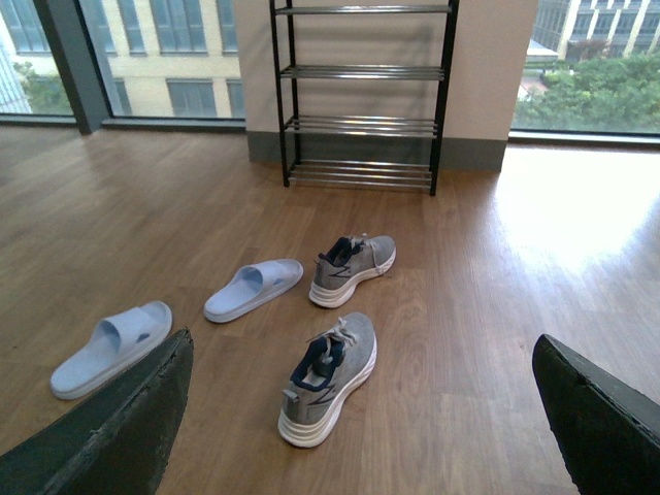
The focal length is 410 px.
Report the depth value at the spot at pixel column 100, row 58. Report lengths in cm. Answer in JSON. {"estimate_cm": 191.2}
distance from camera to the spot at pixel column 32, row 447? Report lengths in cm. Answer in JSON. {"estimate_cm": 6.2}
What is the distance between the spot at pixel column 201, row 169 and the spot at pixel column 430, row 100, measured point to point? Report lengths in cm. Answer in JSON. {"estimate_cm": 87.1}
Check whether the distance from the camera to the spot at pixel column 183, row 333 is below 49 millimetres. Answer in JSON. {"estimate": false}
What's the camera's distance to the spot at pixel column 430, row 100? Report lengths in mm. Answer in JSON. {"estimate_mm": 1364}
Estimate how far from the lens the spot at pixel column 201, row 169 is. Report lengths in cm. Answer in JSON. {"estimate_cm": 156.7}
